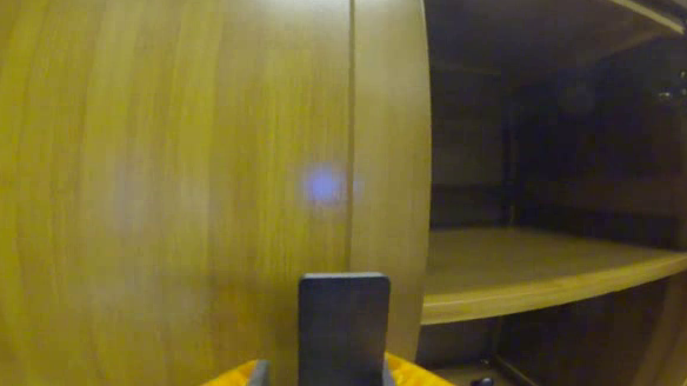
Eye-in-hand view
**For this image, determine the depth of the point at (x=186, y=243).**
About 14.2 cm

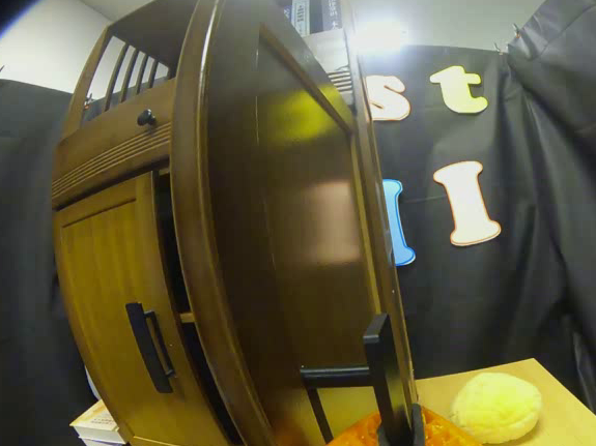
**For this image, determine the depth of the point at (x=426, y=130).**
About 111.9 cm

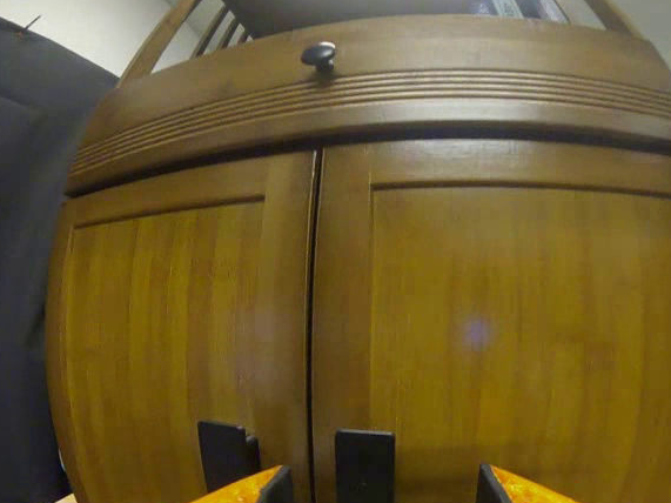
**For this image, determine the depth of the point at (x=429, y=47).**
About 24.4 cm

